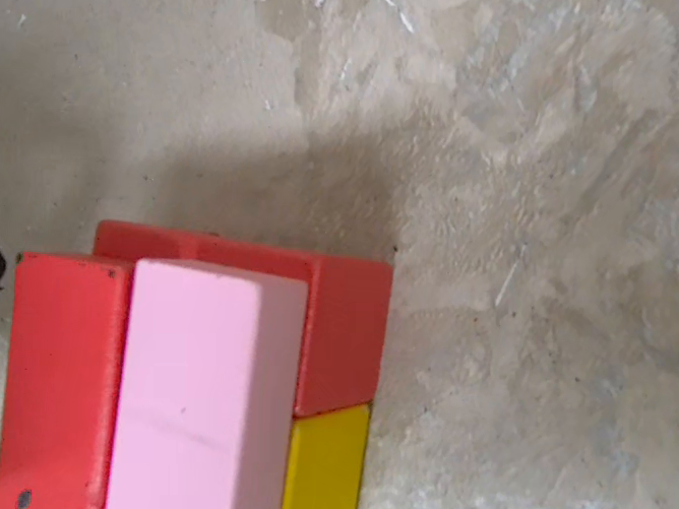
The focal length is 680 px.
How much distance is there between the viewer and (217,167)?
0.191 metres

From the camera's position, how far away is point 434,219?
0.156m

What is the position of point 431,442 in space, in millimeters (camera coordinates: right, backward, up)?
(22, -153, -40)

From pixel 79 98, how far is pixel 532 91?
137 millimetres

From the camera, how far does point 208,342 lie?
13.0cm

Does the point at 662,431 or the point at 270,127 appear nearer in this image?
the point at 662,431

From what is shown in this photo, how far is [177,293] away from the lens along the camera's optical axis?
134mm

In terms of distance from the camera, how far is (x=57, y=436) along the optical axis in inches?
5.83

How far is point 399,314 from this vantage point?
6.28 inches

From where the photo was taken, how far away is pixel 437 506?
0.498 feet

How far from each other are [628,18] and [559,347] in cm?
6.6

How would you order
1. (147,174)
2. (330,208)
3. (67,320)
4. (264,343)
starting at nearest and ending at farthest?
(264,343) < (67,320) < (330,208) < (147,174)

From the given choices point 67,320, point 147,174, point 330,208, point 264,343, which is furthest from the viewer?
point 147,174

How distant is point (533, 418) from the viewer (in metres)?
0.141

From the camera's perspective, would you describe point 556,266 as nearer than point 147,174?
Yes

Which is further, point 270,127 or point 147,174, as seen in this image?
point 147,174

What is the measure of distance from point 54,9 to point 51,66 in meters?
0.016

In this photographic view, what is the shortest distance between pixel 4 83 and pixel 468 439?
179 mm

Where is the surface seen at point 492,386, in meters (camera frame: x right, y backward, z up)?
(0.034, -0.146, -0.027)

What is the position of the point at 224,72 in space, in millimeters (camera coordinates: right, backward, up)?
(-28, -192, 45)

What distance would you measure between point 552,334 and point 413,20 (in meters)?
0.076

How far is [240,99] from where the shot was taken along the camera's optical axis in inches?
7.40
